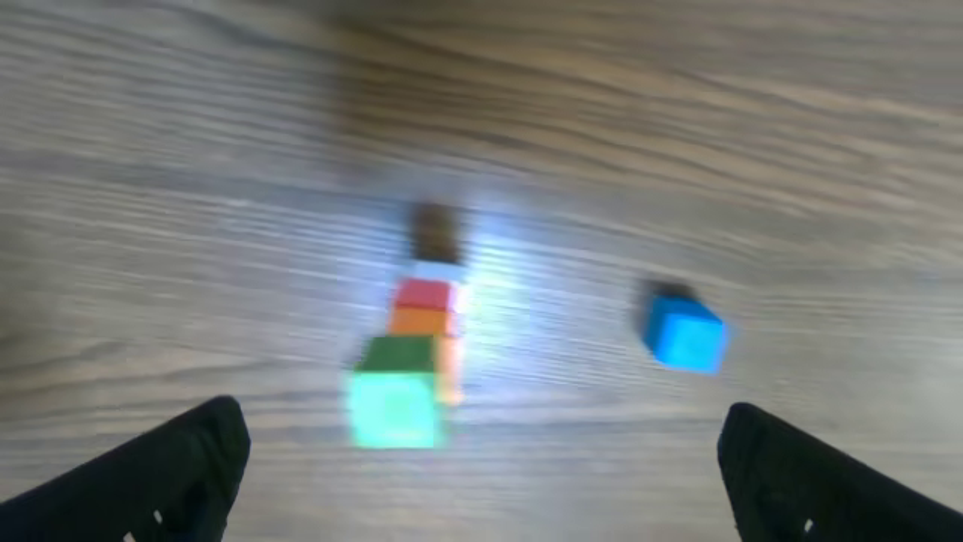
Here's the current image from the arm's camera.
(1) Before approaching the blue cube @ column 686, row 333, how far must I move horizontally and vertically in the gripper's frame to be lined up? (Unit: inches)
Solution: The sideways and vertical offset from the gripper's axis to the blue cube @ column 686, row 333 is 3.6 in to the right and 2.2 in down.
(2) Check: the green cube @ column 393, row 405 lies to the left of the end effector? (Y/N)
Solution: Y.
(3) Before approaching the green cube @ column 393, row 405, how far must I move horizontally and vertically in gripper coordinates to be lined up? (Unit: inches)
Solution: Move 1.0 in to the left and 1.2 in down.
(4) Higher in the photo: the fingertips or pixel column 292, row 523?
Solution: In the photo, the fingertips appear higher than pixel column 292, row 523.
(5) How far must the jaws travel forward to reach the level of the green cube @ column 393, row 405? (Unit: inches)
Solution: About 1.5 in, forward only.
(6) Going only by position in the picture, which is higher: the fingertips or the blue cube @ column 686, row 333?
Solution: In the picture, the blue cube @ column 686, row 333 appears higher than the fingertips.
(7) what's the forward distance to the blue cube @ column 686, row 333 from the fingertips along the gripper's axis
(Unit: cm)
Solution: About 11.3 cm, forward only.
